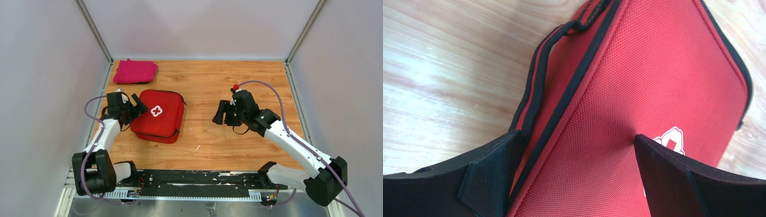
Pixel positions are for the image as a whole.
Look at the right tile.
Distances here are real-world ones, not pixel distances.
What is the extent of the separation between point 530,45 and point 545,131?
0.107m

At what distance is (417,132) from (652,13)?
0.207 metres

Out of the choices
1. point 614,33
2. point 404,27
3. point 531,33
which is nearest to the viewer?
point 614,33

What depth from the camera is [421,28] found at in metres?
0.149

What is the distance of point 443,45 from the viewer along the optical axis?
0.158 meters

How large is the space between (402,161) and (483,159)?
0.424 feet

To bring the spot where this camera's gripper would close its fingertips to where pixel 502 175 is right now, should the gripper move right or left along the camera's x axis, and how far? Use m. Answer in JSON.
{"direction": "left", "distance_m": 0.043}

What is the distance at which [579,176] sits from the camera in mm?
133

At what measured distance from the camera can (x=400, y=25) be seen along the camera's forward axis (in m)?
0.143

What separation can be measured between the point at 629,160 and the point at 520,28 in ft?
0.499

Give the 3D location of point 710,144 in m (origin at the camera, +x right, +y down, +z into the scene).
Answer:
(0.139, 0.036, 0.203)

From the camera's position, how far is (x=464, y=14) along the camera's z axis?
0.159m

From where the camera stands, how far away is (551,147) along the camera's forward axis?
0.391 feet

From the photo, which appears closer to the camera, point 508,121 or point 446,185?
point 446,185

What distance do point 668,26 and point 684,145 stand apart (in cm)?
10.7

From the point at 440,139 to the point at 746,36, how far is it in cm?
51.5

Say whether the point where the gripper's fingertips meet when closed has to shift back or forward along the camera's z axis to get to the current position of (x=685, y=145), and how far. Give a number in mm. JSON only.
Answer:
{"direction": "forward", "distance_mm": 32}

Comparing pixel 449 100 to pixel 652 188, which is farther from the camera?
pixel 449 100

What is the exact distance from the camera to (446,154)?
177 millimetres

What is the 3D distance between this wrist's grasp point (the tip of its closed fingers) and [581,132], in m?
0.023

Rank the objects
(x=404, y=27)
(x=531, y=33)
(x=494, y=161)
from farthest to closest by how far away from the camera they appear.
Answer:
(x=531, y=33), (x=404, y=27), (x=494, y=161)

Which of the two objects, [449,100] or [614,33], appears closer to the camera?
[614,33]

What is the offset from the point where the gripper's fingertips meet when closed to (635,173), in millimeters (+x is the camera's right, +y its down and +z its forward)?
(47, 32, 8)

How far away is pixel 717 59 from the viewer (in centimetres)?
17.9

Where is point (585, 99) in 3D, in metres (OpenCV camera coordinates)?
(0.004, -0.007, 0.122)

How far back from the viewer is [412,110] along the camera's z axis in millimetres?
158

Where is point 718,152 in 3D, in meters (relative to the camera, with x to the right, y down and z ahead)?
(0.159, 0.047, 0.217)
